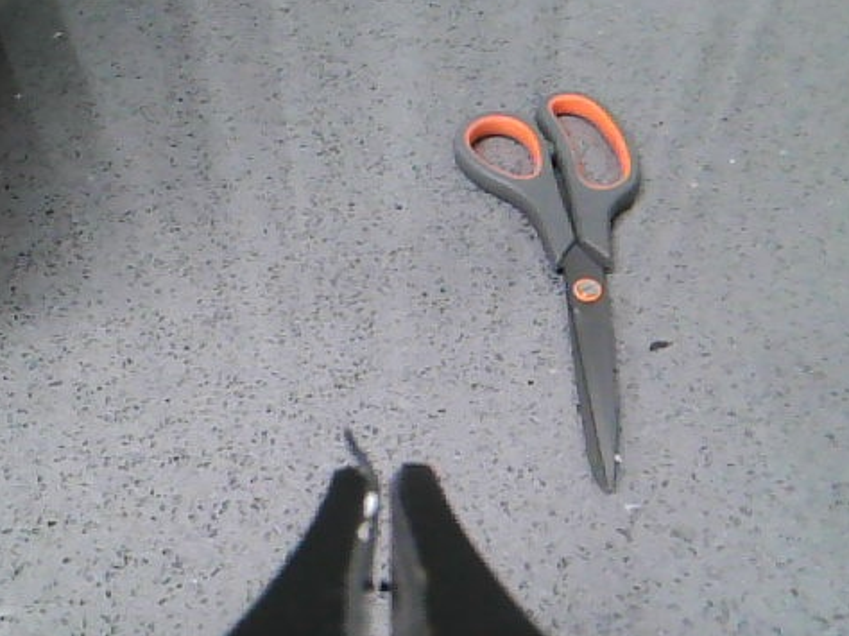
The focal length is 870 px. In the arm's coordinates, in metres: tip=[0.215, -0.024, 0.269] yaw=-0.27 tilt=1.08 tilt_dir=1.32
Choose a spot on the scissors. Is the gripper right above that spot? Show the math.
Scissors: pixel (579, 282)
Where the gripper would land: below the picture
Offset right in the picture ≈ 0.069 m
Offset up in the picture ≈ 0.171 m
Picture right, in the arm's axes = (cos(yaw), sin(yaw)) = (cos(-0.27), sin(-0.27)) = (0.964, -0.267)
Picture up, in the arm's axes = (-sin(yaw), cos(yaw)) = (0.267, 0.964)
Move = offset right * picture right + offset up * picture up = 0.069 * (0.964, -0.267) + 0.171 * (0.267, 0.964) = (0.112, 0.146) m
New position = tip + move = (0.215, -0.024) + (0.112, 0.146) = (0.327, 0.122) m
Distance to move = sqrt(0.112^2 + 0.146^2) = 0.184 m
Lined up (within 0.02 m)? 0.184 >= 0.02, so no
